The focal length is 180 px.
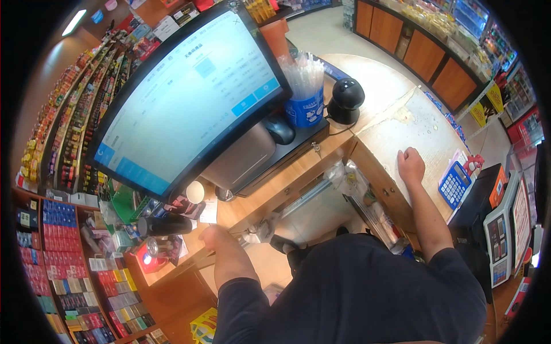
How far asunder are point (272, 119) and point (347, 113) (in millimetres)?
228

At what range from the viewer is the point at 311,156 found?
56.6 cm

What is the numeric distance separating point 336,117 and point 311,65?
0.725 feet

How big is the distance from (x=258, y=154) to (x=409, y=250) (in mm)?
954

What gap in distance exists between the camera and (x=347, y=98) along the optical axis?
419 mm

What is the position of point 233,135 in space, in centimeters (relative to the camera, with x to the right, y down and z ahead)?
(-9.4, -9.4, 33.5)

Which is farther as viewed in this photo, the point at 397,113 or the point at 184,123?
the point at 397,113

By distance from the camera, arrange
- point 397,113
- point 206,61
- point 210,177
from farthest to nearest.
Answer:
point 397,113 > point 210,177 > point 206,61

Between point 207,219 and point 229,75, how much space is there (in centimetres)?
50.6

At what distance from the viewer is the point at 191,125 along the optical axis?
0.264 meters

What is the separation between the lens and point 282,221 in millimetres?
1370

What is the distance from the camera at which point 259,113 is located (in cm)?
33.0

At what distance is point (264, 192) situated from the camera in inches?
22.22

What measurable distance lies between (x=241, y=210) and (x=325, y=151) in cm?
33.9

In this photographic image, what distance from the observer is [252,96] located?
0.292 m

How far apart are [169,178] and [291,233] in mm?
1189

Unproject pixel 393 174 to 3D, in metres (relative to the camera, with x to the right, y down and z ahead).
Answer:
(0.368, -0.028, 0.493)

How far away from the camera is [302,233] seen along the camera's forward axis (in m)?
1.369

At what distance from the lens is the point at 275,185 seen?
56.2 cm

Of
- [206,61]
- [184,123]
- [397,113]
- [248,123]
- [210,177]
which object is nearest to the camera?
[206,61]

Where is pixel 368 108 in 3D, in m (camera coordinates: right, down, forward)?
(0.322, -0.274, 0.550)

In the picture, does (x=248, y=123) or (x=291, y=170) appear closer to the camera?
(x=248, y=123)

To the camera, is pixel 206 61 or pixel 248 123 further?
pixel 248 123
